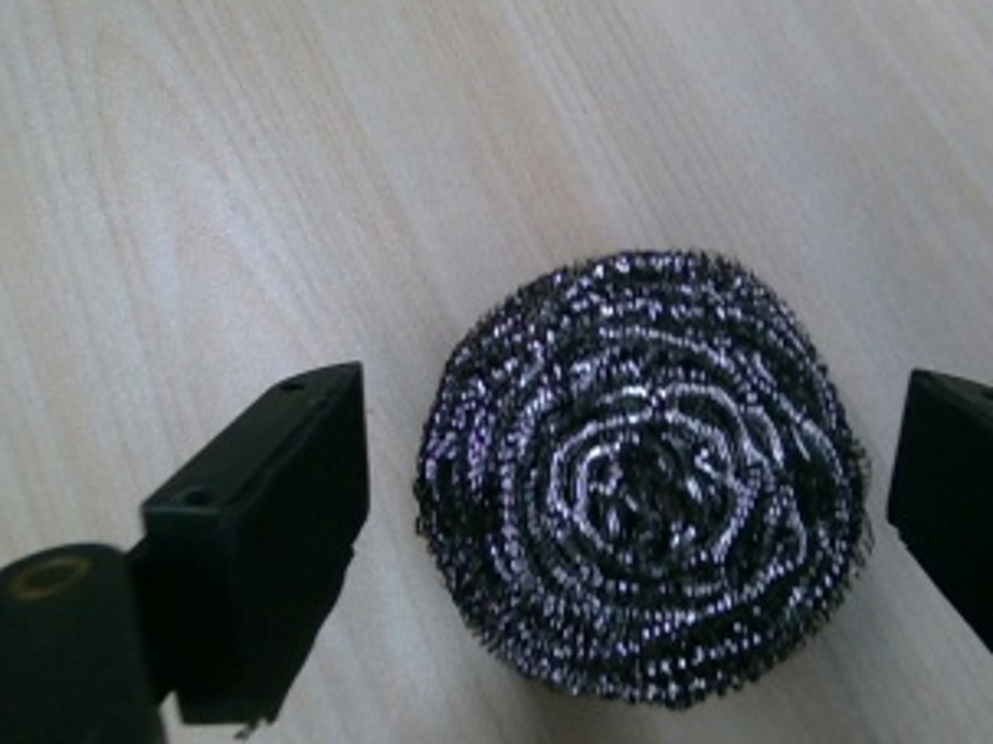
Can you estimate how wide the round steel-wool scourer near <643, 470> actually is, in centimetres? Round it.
5cm.
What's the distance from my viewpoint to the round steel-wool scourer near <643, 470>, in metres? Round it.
0.08m.
